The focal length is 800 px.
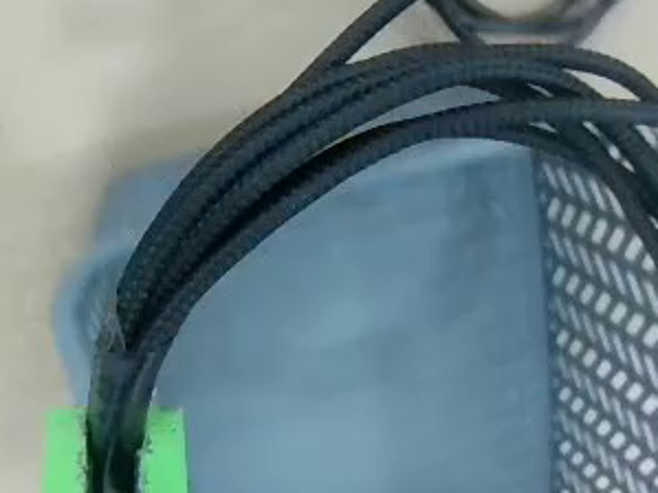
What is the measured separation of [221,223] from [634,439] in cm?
29.1

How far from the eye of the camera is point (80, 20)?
30.8 cm

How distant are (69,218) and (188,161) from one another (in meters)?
0.058

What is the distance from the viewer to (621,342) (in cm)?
34.2

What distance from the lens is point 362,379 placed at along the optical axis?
0.390 meters

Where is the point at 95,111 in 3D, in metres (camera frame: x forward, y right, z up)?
(0.321, -0.096, 0.057)

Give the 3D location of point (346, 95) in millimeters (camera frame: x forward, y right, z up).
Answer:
(121, 3, 23)

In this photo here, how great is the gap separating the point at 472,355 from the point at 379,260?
2.98 inches

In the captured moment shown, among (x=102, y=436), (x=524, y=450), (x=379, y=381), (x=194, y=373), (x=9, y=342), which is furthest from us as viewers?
(x=524, y=450)

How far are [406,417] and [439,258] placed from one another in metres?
0.086

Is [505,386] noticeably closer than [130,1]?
No

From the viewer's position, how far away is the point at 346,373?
15.20 inches

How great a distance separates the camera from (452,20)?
1.118ft

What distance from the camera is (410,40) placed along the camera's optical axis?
0.351m

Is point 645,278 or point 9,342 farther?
point 9,342

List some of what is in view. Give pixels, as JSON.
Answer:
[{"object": "held cable", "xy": [419, 126]}]

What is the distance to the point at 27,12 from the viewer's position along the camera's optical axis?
0.300m

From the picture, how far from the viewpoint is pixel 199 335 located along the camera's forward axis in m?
0.360
